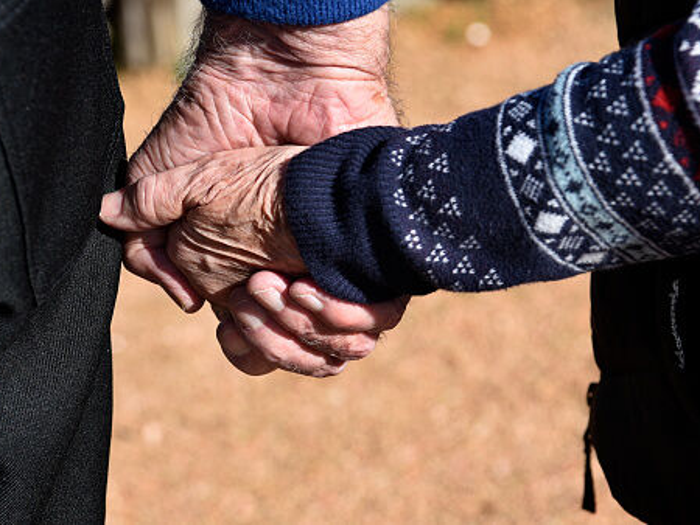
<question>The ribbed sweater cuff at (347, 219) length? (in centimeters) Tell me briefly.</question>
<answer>Somewhere around 8.5 cm.</answer>
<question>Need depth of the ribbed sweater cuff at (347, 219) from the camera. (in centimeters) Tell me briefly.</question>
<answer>The depth is 88.4 cm.</answer>
